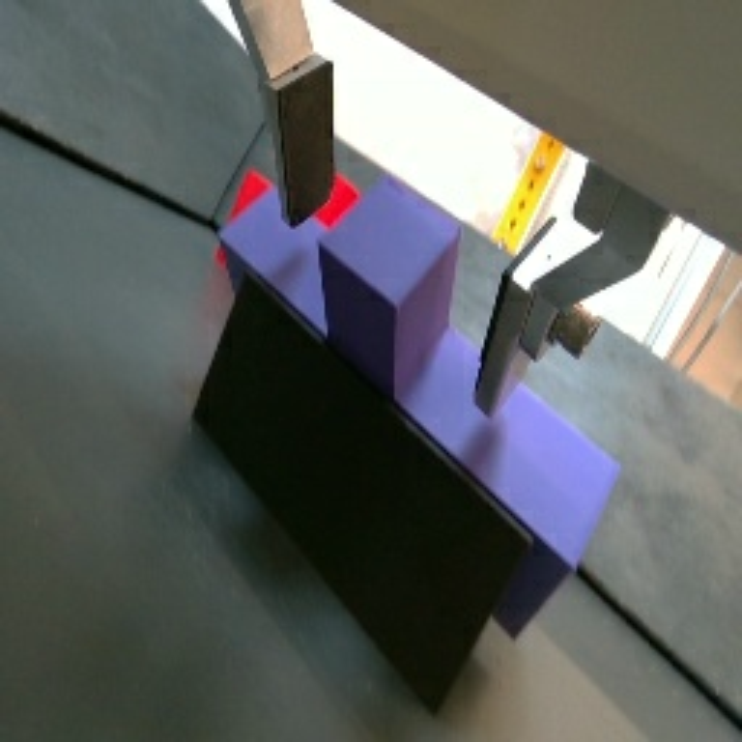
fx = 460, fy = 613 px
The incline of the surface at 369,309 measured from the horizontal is 42°.
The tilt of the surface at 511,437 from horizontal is 54°.
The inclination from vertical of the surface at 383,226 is 39°.
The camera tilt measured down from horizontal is 10°.
